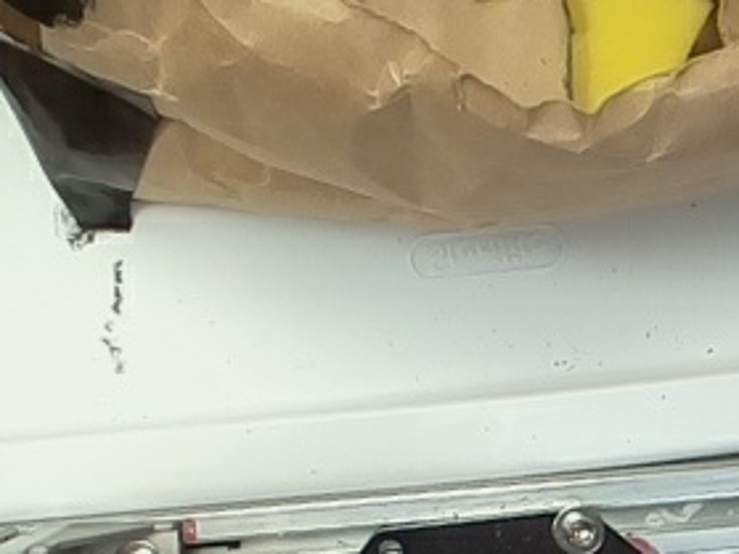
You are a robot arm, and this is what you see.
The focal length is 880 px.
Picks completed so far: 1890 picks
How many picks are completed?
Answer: 1890 picks
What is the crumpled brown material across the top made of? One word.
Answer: Paper
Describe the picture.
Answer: Crumpled brown paper with something yellow inside rests on a white surface with black specks, above a metal rail with bolts and a black part.
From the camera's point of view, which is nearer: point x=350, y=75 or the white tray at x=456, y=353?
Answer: point x=350, y=75
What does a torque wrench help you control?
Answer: It helps you control how tightly a bolt or nut is turned.
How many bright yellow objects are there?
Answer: There is one bright yellow object.
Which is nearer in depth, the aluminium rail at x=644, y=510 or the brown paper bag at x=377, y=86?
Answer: the brown paper bag
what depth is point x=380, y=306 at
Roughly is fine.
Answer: 294 mm
